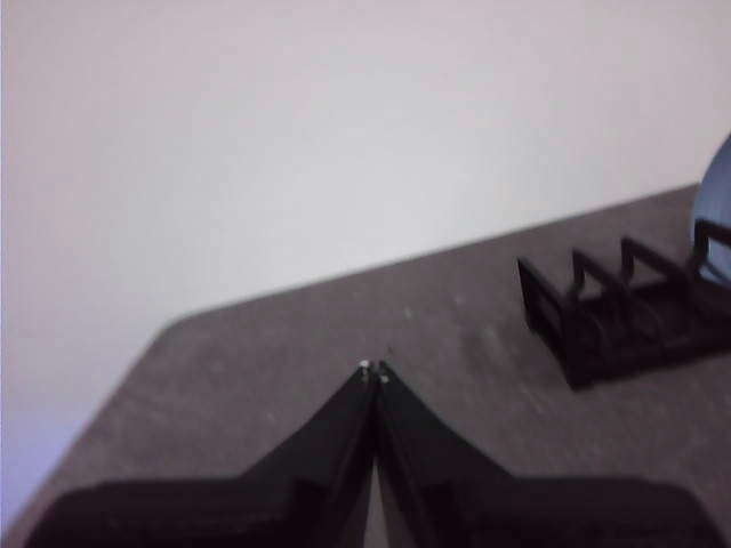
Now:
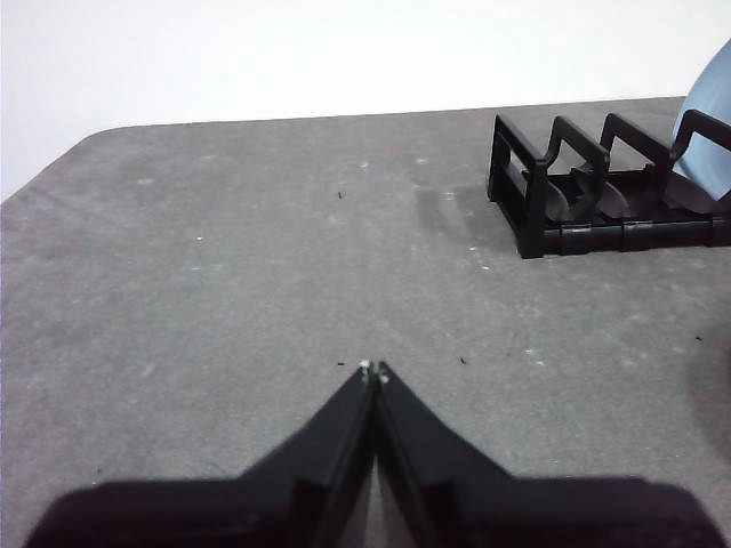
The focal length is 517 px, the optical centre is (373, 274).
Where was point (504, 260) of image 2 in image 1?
[556, 397]
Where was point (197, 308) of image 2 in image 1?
hidden
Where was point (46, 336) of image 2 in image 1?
hidden
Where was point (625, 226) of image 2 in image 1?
[664, 344]
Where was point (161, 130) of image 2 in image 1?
[225, 311]
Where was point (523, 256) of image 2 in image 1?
[574, 389]
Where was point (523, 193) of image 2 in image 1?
[558, 329]
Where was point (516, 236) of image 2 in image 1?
[563, 368]
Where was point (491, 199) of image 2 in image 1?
[532, 331]
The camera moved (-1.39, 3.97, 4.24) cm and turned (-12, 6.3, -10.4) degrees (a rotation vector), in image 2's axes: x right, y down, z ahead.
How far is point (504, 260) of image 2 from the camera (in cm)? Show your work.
Same point in image 1: (556, 397)
Lens distortion: small
Without the rotation = (556, 397) rotated by (12, -6.3, 10.4) degrees = (476, 309)
Shift in y = 309 - 260 = 49 px
Pixels from centre = 309 - 274 = 35 px
Depth = (focal length * move down - pixels from centre * move ahead) / shift = (517 * 3.97 - 35 * 4.24) / 49 = (2052.49 - 148.4) / 49 = 1904.09 / 49 = 38.9 cm
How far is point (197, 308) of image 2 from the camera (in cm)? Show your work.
Same point in image 1: hidden, so can't triangulate
Depth by eye: about 35.7 cm
